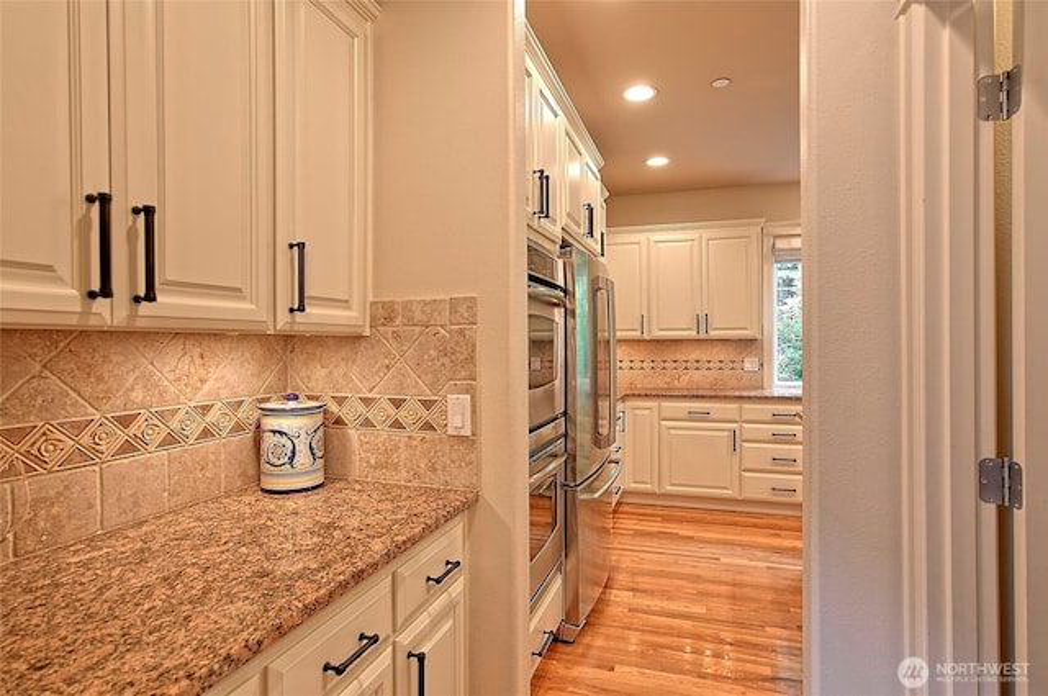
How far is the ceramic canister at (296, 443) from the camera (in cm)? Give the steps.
Edge pixels: (291, 392), (291, 492)
Real size ≈ 28.1 cm
Size in the image = 492 - 392 = 100 px
Focal length ≈ 530 px
Distance = focal length · real size / size in the image = 530 · 28.1 / 100 = 148.9 cm
